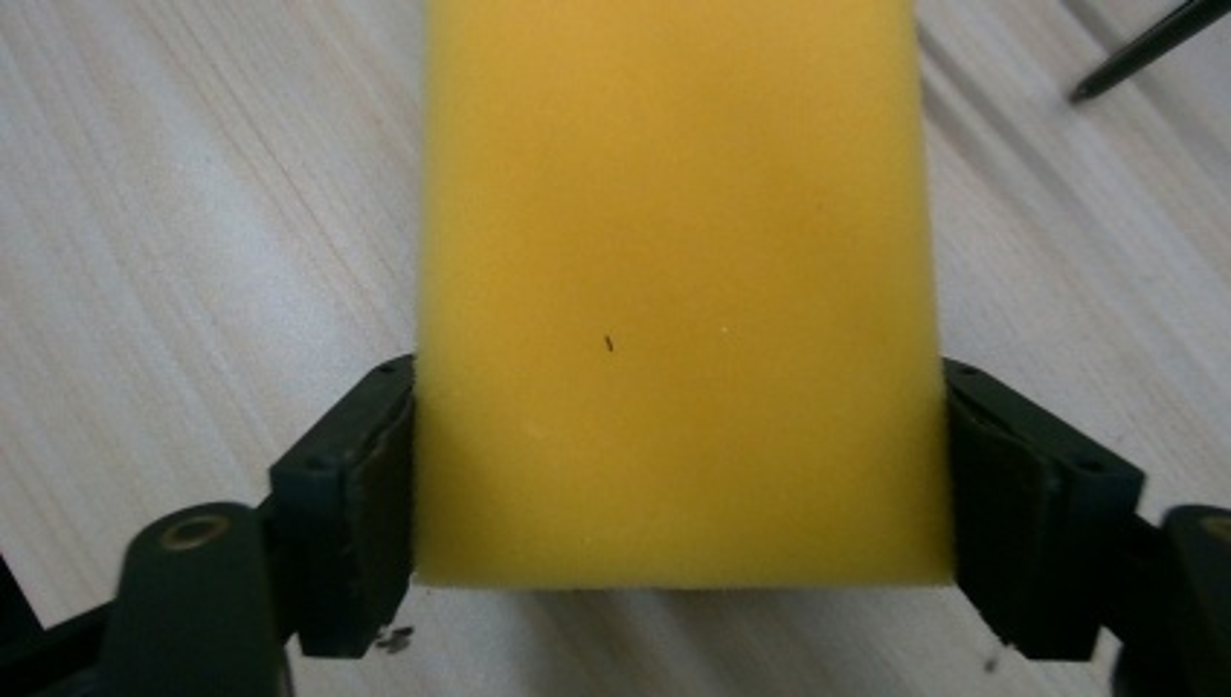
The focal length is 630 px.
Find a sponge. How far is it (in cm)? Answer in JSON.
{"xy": [680, 396], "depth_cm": 8.0}
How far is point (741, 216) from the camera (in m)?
0.083
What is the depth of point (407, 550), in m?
0.080
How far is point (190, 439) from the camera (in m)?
0.116
